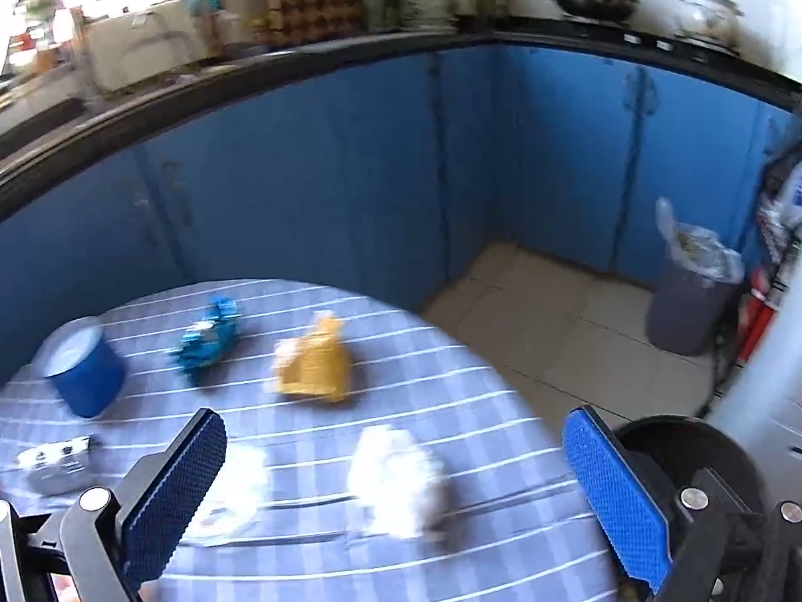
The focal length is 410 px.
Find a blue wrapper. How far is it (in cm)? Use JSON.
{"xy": [206, 337], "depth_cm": 30.8}
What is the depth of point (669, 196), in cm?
100.5
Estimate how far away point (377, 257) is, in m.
0.98
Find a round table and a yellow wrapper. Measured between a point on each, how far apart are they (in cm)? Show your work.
Round table: pixel (329, 573), depth ≈ 18.7 cm
Yellow wrapper: pixel (316, 367), depth ≈ 27.4 cm
Difference across the image ≈ 10.5 cm
Depth difference = 27.4 − 18.7 = 8.7 cm
Distance = √(difference across the image² + depth difference²) = √(10.5² + 8.7²) = 13.6 cm
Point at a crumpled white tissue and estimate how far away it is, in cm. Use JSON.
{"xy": [396, 480], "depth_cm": 20.3}
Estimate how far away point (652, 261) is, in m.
1.16
